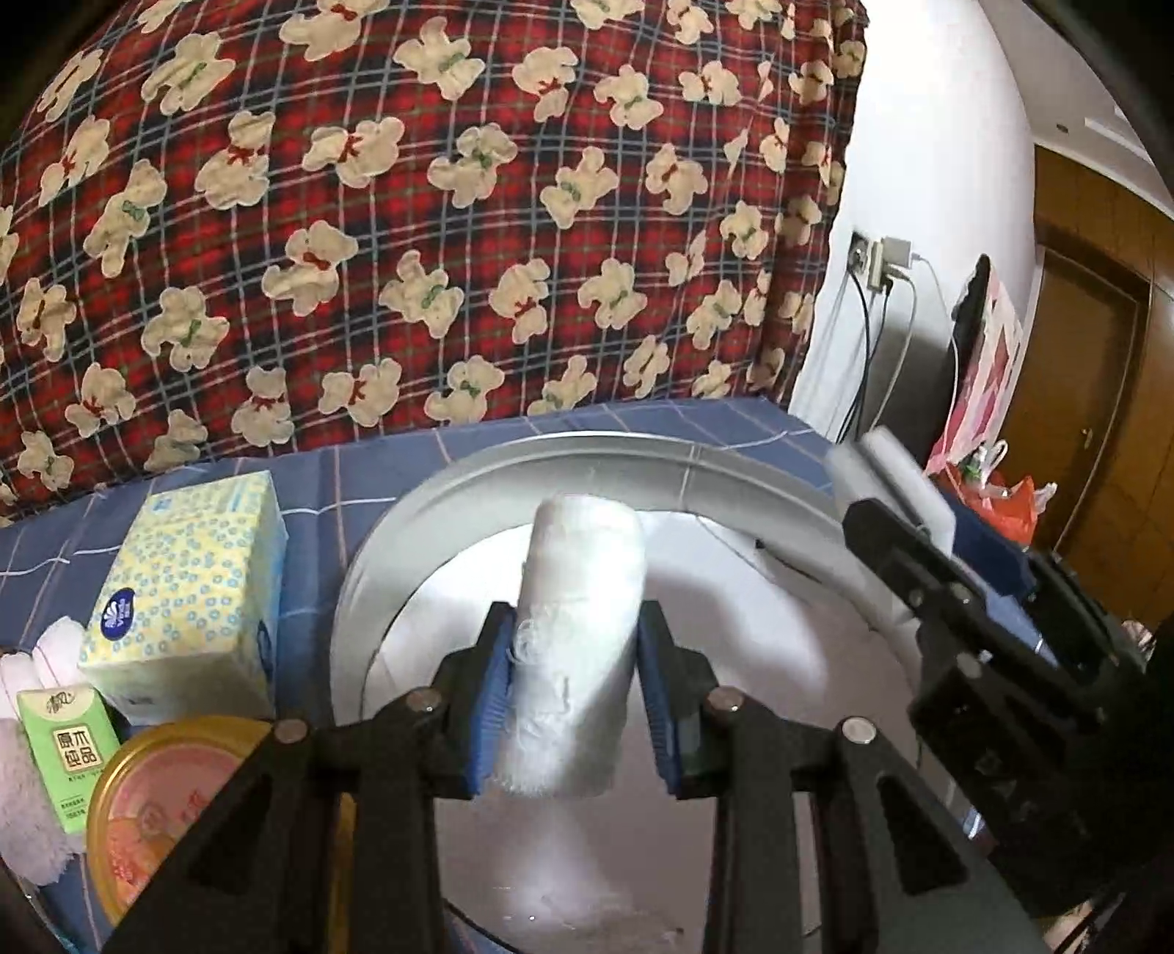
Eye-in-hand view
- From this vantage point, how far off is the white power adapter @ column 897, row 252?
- ~55.4cm
